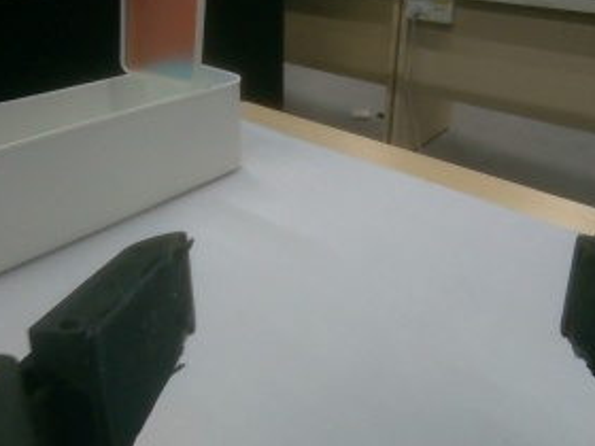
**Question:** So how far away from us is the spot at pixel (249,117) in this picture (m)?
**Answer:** The camera is separated from the spot at pixel (249,117) by 0.701 meters.

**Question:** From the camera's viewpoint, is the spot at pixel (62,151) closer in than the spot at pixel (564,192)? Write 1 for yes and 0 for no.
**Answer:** 1

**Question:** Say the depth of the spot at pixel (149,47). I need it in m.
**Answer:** Relative to the camera, the spot at pixel (149,47) sits at a depth of 0.438 meters.

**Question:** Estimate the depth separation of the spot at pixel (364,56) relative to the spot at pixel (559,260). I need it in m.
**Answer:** The difference in camera distance, the spot at pixel (364,56) minus the spot at pixel (559,260), is 1.497 meters.

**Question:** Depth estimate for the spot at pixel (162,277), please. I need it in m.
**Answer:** The image puts the spot at pixel (162,277) at a depth of 0.082 meters.

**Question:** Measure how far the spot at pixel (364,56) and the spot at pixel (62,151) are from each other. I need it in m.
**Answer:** Measured in 3D, the distance from the spot at pixel (364,56) to the spot at pixel (62,151) is 1.681 meters.

